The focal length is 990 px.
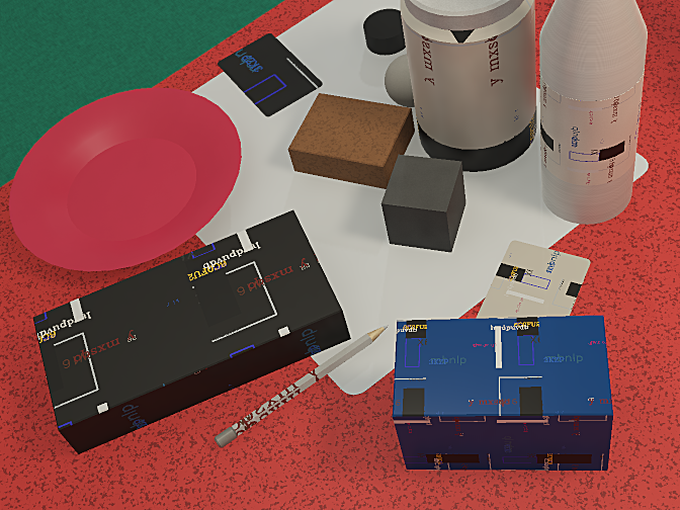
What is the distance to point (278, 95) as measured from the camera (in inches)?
31.25

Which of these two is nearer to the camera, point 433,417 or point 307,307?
point 433,417

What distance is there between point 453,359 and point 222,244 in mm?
196

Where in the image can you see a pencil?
[296,388]

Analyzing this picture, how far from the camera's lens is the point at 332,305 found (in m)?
0.62

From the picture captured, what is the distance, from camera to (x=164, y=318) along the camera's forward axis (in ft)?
2.09

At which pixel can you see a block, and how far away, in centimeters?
(424, 202), 64.7 centimeters

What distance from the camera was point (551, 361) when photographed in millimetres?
535

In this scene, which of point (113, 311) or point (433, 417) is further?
point (113, 311)

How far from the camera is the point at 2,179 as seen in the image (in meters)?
1.80

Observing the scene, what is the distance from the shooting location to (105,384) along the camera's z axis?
0.61 metres

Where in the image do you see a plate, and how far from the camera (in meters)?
(124, 179), 0.762 meters

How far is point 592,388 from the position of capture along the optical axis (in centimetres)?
52.2

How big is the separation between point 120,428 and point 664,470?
325mm

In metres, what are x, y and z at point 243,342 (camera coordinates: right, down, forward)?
(-0.060, 0.054, 0.616)

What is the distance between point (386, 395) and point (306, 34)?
1.154 ft

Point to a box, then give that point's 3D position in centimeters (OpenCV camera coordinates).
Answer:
[503,394], at (8.6, 7.4, 52.9)

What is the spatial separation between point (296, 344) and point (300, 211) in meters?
0.13

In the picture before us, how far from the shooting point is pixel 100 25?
201.9 cm

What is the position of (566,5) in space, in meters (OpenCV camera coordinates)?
(0.124, -0.137, 0.550)

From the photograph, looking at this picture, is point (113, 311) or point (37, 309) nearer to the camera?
point (113, 311)
